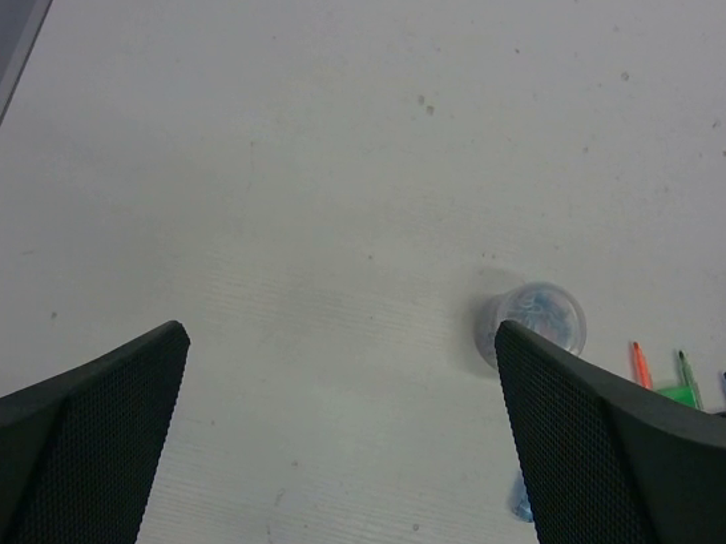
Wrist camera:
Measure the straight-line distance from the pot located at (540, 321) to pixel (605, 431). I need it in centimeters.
26.7
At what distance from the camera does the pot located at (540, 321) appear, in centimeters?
34.2
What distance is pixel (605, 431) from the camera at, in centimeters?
8.7
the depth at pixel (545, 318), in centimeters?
34.3
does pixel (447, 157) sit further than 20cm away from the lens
Yes.
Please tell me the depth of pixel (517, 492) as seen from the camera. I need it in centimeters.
36.2
